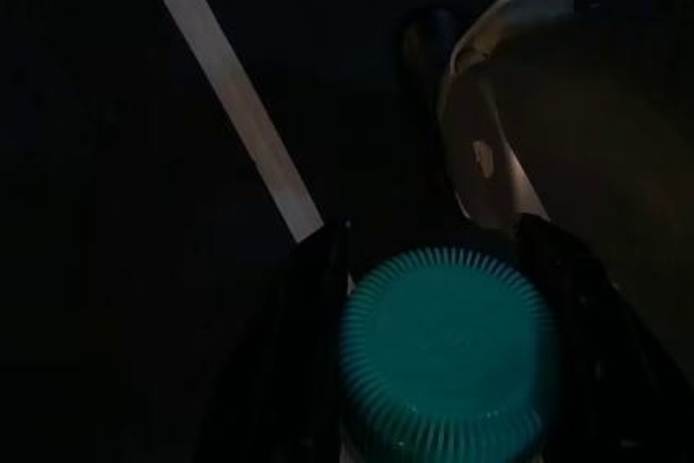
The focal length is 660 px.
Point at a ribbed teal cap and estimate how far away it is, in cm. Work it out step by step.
Position in the image: (447, 332)
Edge pixels: (341, 378), (557, 367)
Size in the image = sqrt((557 - 341)^2 + (378 - 367)^2) = 216 px
Physical size: about 2.7 cm
Depth = focal length * physical size / size in the image = 660 * 2.7 / 216 = 8.3 cm
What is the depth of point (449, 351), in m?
0.082
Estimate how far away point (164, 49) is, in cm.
52.5
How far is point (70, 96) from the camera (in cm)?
53.6
